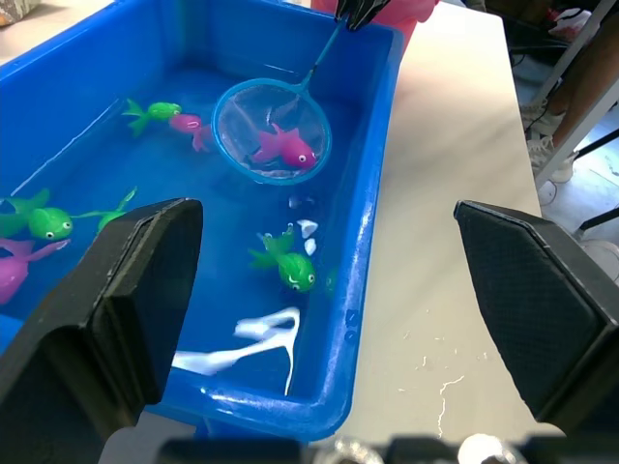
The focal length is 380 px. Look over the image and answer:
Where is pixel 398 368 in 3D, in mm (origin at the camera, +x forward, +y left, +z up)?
(190, -46, -69)

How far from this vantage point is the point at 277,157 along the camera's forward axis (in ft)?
0.772

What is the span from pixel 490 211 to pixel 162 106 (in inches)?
9.23

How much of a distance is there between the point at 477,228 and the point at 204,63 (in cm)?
28.8

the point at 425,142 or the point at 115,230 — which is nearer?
the point at 115,230

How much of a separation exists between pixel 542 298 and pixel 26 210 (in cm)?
21.8

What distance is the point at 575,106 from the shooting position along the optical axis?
102.3 cm

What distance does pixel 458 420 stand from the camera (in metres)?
0.180

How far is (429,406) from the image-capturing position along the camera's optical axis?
0.598 feet

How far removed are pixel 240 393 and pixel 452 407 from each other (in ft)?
0.409

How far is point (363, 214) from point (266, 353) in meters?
0.078

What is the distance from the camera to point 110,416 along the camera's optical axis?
63 mm

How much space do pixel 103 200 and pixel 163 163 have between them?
0.044 m

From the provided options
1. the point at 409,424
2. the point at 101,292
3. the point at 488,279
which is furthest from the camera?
the point at 409,424

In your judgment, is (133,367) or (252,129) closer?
(133,367)

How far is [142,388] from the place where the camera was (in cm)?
6.6

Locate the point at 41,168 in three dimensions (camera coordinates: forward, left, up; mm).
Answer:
(205, 145, 34)

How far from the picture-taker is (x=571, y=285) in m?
0.061

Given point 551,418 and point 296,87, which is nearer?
point 551,418

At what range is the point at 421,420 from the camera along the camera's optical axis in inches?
6.99

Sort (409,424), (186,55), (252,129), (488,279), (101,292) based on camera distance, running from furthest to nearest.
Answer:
(186,55) → (252,129) → (409,424) → (488,279) → (101,292)

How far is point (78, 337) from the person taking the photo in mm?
53

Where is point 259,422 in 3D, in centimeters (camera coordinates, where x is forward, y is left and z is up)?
(10.3, 1.3, -5.2)
